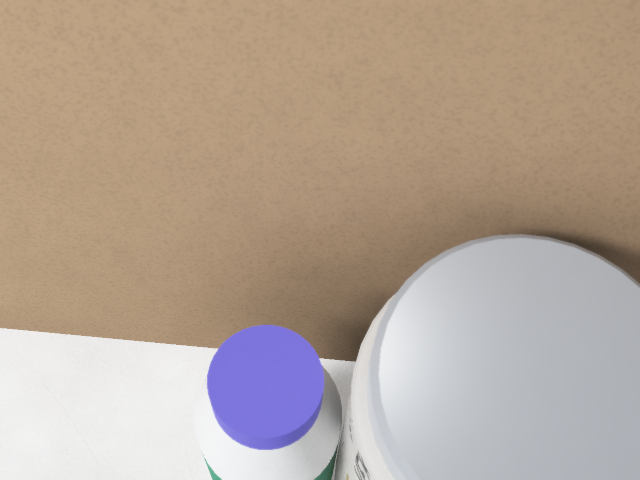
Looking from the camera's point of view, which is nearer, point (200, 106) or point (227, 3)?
point (227, 3)

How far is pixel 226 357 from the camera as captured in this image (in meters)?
0.240

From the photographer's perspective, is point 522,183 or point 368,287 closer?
point 522,183

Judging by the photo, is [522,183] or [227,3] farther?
[522,183]

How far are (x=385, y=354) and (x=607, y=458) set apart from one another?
0.054m

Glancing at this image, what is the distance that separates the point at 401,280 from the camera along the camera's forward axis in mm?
279

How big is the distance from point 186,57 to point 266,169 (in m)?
0.045

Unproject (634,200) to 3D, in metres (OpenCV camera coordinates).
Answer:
(0.076, -0.010, 0.224)

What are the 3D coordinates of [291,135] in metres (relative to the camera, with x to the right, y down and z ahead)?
(-0.006, -0.024, 0.211)

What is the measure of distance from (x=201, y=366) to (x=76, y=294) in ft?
0.193

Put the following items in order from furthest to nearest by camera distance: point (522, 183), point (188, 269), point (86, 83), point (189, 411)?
point (189, 411) > point (188, 269) > point (522, 183) > point (86, 83)

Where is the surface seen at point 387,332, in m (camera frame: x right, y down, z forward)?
(0.016, 0.022, 0.219)

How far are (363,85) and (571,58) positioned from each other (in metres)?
0.042

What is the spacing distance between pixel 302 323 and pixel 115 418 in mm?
80

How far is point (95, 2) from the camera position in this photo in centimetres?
17.5

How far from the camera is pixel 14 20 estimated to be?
18.2 cm

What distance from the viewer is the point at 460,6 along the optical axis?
16.7 centimetres

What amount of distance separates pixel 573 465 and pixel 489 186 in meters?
0.067

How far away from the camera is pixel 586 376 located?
216mm

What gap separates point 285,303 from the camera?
11.97 inches

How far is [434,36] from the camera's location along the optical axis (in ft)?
0.575

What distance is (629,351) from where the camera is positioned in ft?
0.718

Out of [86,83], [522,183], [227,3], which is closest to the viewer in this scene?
[227,3]
